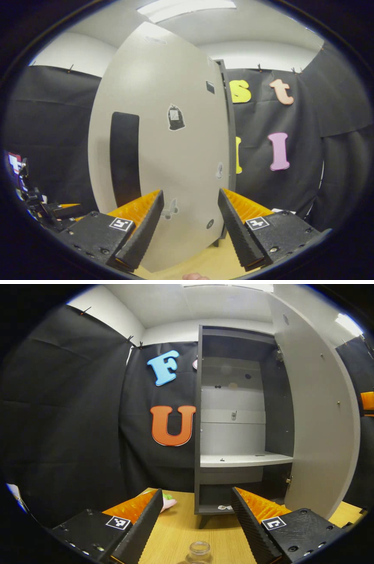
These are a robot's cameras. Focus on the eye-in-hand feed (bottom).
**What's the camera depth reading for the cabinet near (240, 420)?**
628 millimetres

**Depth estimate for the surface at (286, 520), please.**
50 millimetres

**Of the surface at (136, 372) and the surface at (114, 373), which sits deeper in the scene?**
The surface at (136, 372)

